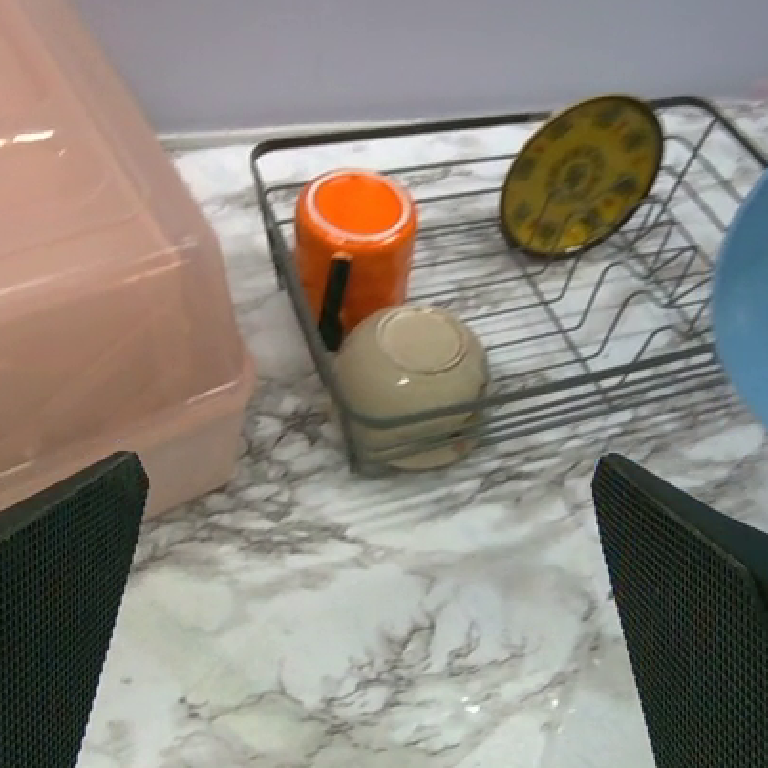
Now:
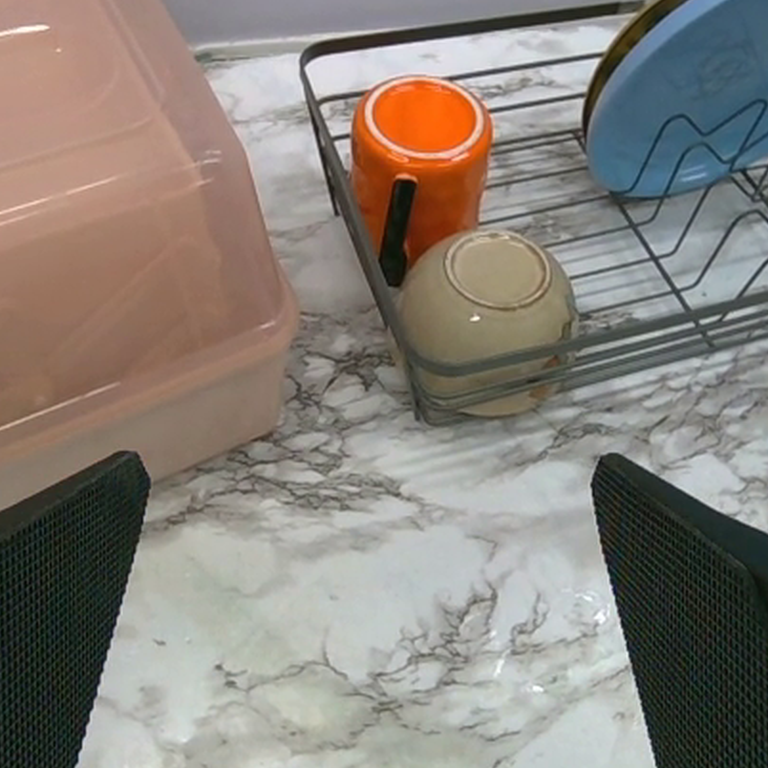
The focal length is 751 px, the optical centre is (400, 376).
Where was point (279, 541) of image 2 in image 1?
[236, 583]
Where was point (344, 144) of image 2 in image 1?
[288, 227]
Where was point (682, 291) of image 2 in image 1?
[587, 359]
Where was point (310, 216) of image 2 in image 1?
[257, 290]
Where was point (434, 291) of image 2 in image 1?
[367, 357]
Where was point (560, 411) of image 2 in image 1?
[485, 460]
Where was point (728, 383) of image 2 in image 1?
[630, 432]
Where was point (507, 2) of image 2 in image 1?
[428, 104]
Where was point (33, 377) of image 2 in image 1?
[24, 431]
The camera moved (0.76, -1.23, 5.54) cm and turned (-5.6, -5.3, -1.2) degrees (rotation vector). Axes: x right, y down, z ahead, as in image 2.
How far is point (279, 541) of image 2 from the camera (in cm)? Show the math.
Match in image 1: (236, 583)
Lens distortion: small
Without the rotation = (236, 583) rotated by (5.6, 5.3, 1.2) degrees = (307, 501)
Shift in y = 501 - 541 = -40 px
Pixels from centre = 501 - 376 = 125 px
Depth = (focal length * move down - pixels from centre * move ahead) / shift = (751 * (-1.23) - 125 * 5.54) / (-40) = (-923.73 - 692.5) / (-40) = -1616.23 / (-40) = 40.4 cm
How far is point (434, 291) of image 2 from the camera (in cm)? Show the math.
Match in image 1: (367, 357)
Lens distortion: small
Without the rotation = (367, 357) rotated by (5.6, 5.3, 1.2) degrees = (438, 283)
Shift in y = 283 - 291 = -8 px, too small to triangulate
Depth by eye ≈ 40.1 cm
